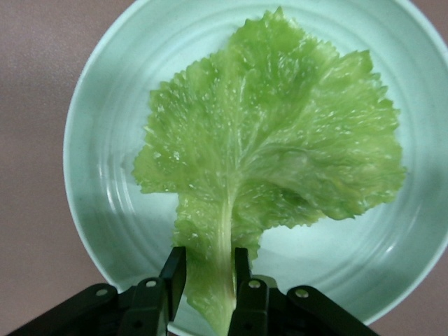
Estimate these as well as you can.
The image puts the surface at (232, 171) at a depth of 5.3 inches.
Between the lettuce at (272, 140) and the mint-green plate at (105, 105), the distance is 3.4 inches.
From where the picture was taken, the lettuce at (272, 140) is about 5.2 inches away.
